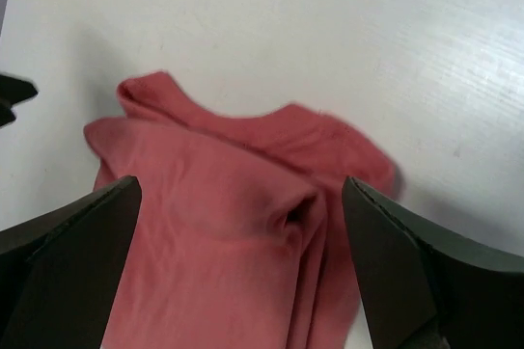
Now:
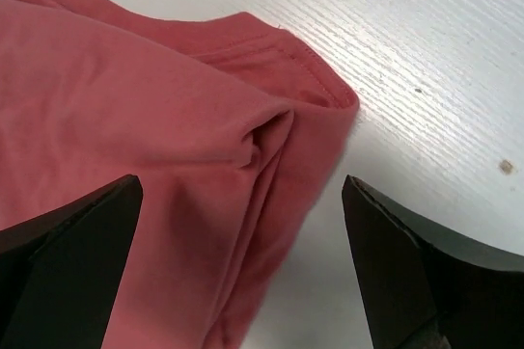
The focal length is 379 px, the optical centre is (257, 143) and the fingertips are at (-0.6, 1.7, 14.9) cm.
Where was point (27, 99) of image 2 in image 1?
[150, 193]
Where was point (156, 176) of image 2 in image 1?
[231, 249]
